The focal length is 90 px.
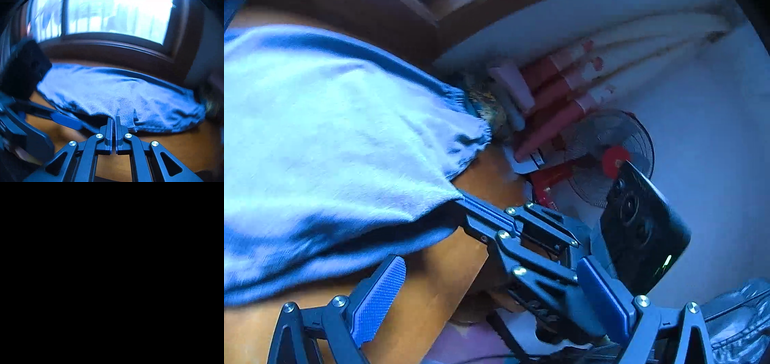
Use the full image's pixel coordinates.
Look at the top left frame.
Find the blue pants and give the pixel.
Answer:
(119, 95)

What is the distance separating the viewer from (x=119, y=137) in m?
0.077

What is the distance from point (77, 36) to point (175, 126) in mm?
640

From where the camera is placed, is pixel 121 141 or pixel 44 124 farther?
pixel 44 124

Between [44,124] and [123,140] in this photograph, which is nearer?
[123,140]

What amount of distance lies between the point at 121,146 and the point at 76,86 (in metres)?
0.233

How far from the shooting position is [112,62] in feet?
1.341

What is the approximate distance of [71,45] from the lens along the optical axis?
1.288 feet

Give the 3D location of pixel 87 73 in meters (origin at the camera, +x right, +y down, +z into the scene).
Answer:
(-0.093, -0.079, 0.302)

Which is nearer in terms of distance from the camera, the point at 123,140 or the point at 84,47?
the point at 123,140

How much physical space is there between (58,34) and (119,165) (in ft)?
2.518

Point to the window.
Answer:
[112, 18]

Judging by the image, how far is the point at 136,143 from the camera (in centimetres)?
6.2

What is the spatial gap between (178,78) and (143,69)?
0.644 ft

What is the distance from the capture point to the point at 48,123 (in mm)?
168

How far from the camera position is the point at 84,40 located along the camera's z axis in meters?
0.393

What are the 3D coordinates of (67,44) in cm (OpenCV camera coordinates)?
(-26.6, -29.5, 39.1)

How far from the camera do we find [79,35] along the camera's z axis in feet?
1.333

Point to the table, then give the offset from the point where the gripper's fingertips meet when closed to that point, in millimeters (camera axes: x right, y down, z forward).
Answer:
(175, 151), offset (160, 107, 12)

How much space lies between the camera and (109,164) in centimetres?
12.8
